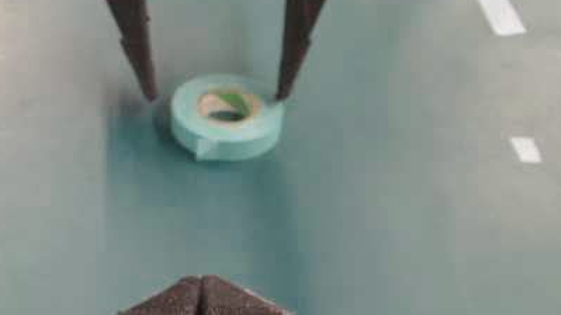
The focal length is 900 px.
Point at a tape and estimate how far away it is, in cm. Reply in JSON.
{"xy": [228, 116], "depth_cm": 43.4}
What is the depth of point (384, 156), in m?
0.420
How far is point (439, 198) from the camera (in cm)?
40.2
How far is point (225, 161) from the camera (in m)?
0.415
